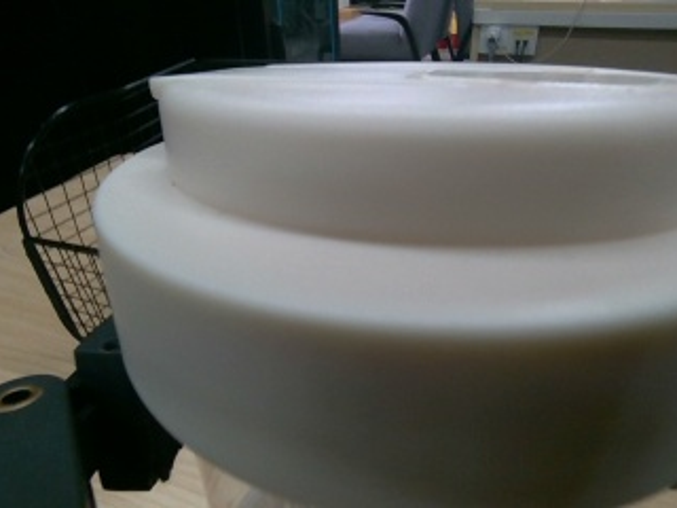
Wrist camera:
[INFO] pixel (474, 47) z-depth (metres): 1.42
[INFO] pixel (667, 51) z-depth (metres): 1.26
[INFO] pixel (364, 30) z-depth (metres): 3.01
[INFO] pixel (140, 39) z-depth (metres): 1.38
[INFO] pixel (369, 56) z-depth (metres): 3.08
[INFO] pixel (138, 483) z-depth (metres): 0.09
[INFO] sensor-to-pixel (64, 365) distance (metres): 0.33
